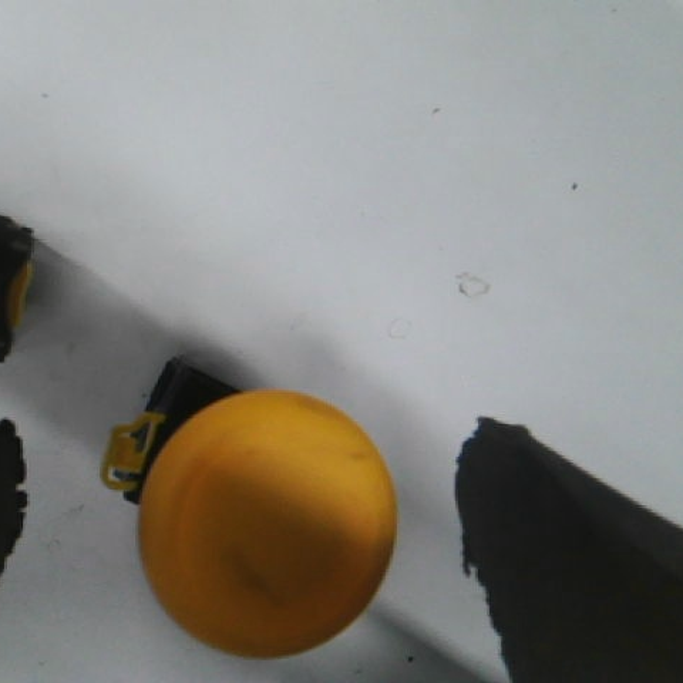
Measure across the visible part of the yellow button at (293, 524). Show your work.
True size ≈ 3.8 cm
Endpoints: (138, 524), (396, 524)
Size in pixels = 396 − 138 = 258 px
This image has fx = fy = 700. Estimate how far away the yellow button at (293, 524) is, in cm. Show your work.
Depth = focal length × true size ÷ size in pixels = 700 × 3.8 ÷ 258 = 10.3 cm
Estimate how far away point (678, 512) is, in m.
0.199
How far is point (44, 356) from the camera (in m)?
0.167
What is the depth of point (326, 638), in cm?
10.3
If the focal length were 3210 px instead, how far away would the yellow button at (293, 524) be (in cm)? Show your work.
Depth = focal length × true size ÷ size in pixels = 3210 × 3.8 ÷ 258 = 47.3 cm
